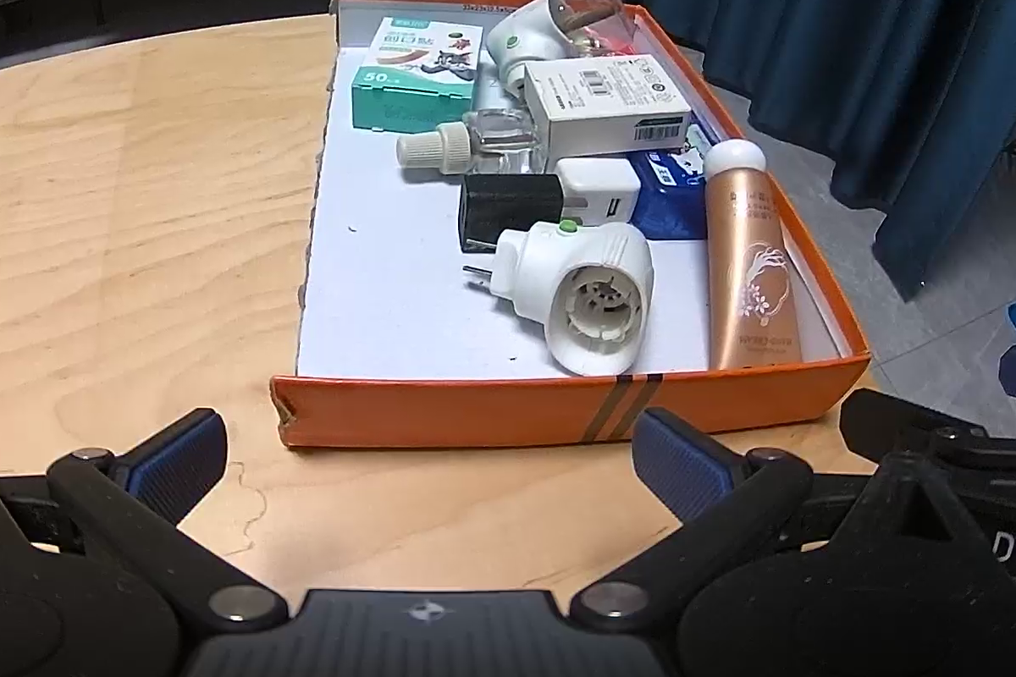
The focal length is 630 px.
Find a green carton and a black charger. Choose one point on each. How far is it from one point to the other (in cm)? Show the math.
Green carton: at (418, 73), depth ≈ 35.8 cm
Black charger: at (510, 208), depth ≈ 28.1 cm
Difference across the image ≈ 9.8 cm
Depth difference = 35.8 - 28.1 = 7.7 cm
Distance = sqrt(difference across the image^2 + depth difference^2) = sqrt(9.8^2 + 7.7^2) = 12.5 cm
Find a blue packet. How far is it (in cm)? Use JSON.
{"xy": [668, 192], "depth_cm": 30.0}
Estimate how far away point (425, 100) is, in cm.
35.1
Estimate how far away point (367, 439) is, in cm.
21.9
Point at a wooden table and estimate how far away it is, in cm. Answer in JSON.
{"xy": [53, 217], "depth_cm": 30.6}
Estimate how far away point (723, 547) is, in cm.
7.0
